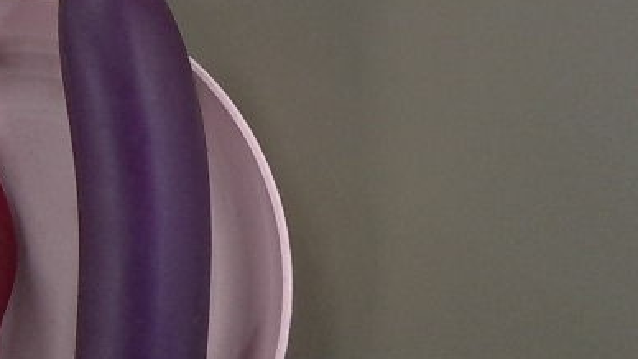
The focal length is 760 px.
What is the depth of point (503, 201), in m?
0.273
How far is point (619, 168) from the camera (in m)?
0.273
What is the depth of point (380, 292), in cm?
27.1
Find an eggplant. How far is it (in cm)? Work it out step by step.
Pixel: (135, 122)
Edges: (79, 214), (209, 211)
Span in pixels = sqrt((209 - 79)^2 + (214 - 211)^2) = 130 px
Physical span ≈ 3.8 cm
Depth = focal length * physical span / span in pixels = 760 * 3.8 / 130 = 22.2 cm
